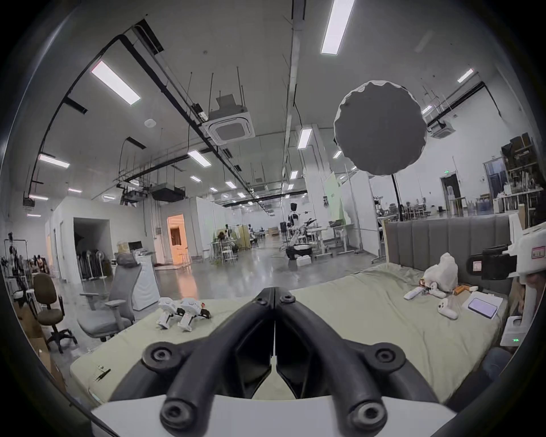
(1) What's the distance from my viewpoint to point (287,187)? Answer in a sentence.
Solution: Measured from the camera, point (287,187) is 8.13 meters away.
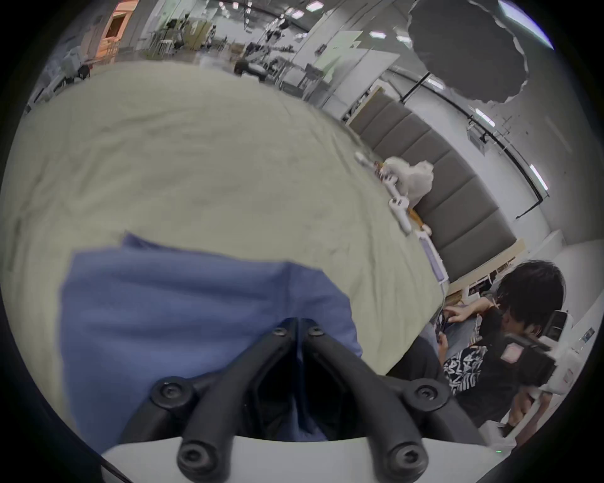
(2) What's the distance from my viewpoint to point (275,216)? Answer in a sentence.
Solution: Measured from the camera, point (275,216) is 0.21 meters away.
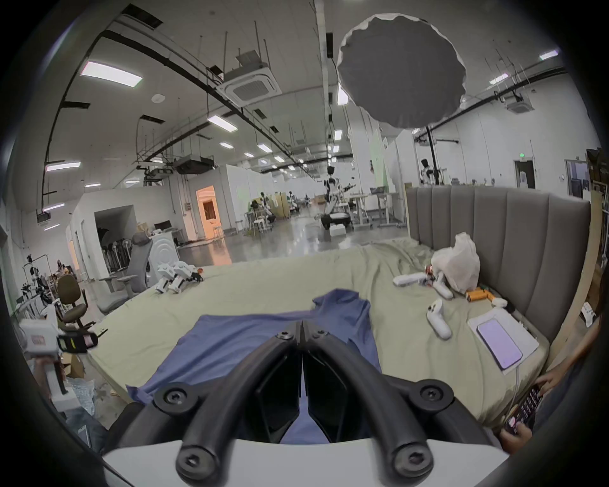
(3) What's the distance from my viewpoint to point (210,210)? Answer in a sentence.
Solution: Measured from the camera, point (210,210) is 7.15 meters away.
